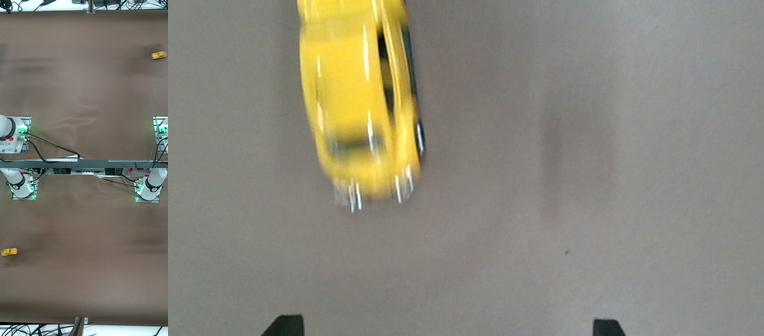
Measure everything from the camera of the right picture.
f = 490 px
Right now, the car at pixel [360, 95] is nine centimetres from the gripper tips.
